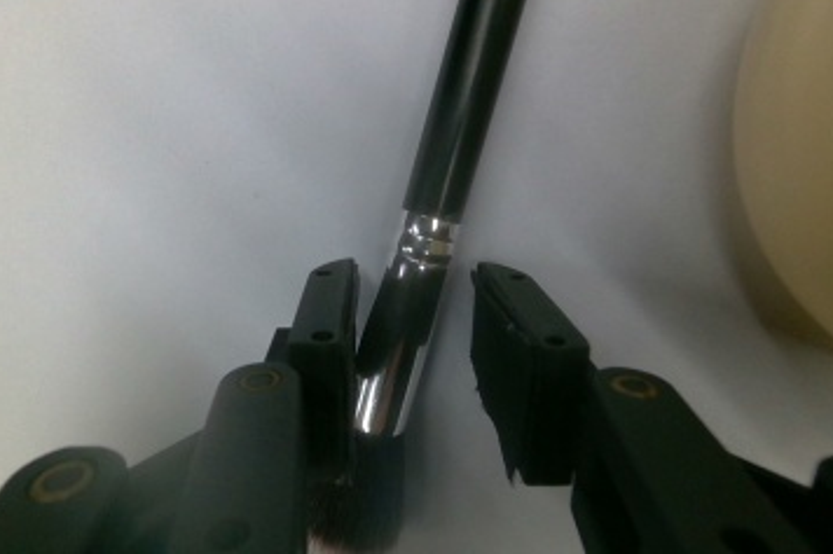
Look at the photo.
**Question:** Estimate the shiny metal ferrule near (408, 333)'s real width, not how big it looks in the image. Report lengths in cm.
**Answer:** 1.1 cm.

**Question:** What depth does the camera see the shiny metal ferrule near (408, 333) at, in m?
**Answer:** 0.088 m.

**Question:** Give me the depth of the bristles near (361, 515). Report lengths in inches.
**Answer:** 3.6 in.

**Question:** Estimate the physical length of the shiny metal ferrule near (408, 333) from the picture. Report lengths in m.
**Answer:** 0.039 m.

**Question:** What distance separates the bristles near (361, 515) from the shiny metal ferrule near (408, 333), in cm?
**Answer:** 3.5 cm.

